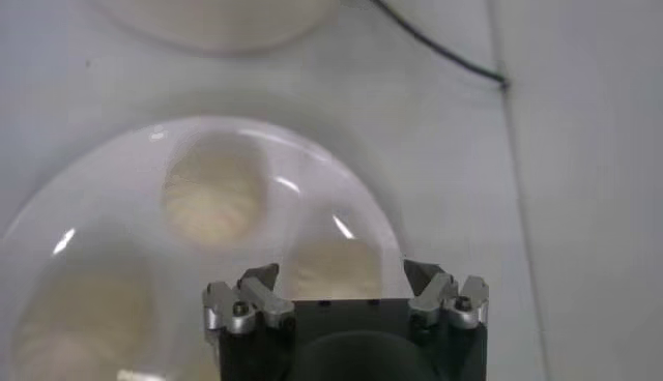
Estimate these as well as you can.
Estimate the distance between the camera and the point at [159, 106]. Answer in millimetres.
about 316 millimetres
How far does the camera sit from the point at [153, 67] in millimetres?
about 323 millimetres
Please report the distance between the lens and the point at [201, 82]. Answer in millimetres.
about 330 millimetres
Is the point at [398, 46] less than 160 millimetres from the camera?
nope
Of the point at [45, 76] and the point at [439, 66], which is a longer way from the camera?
the point at [439, 66]
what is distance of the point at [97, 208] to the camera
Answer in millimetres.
about 270 millimetres
